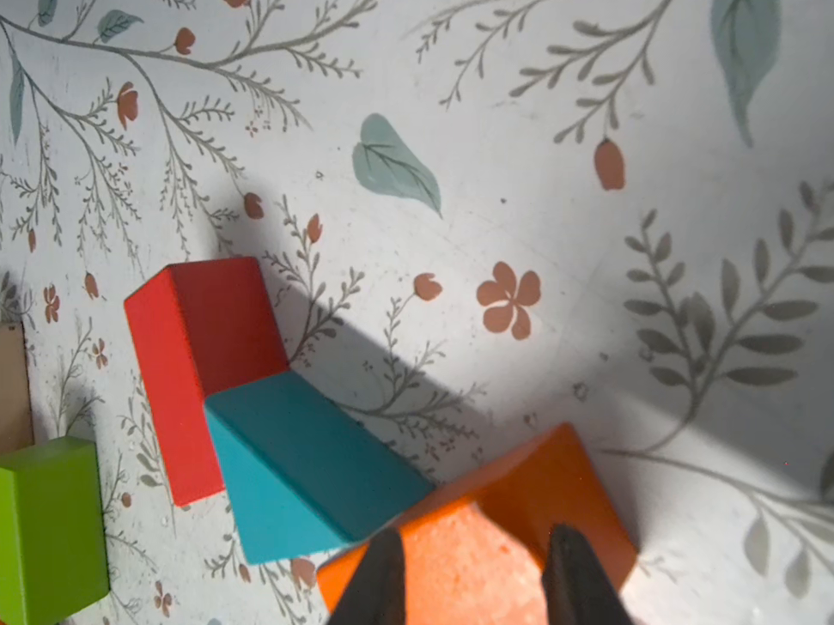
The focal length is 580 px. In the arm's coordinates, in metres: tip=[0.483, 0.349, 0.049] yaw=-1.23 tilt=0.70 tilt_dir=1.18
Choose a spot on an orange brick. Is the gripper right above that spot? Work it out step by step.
Orange brick: at (467, 621)
Going straight down, the gripper lands at: (503, 548)
Error right in the picture ≈ -0.008 m
Error up in the picture ≈ -0.015 m
Picture right, in the arm's axes = (cos(yaw), sin(yaw)) = (cos(-1.23), sin(-1.23)) = (0.334, -0.942)
Picture up, in the arm's axes = (-sin(yaw), cos(yaw)) = (0.942, 0.334)
Move = error right × picture right + error up × picture up = -0.008 × (0.334, -0.942) + (-0.015) × (0.942, 0.334) = (-0.017, 0.003) m
New position = tip + move = (0.483, 0.349) + (-0.017, 0.003) = (0.466, 0.352) m
Length of the move = √((-0.017)² + 0.003²) = 0.017 m
Lined up (within 0.02 m)? 0.017 < 0.02, so yes
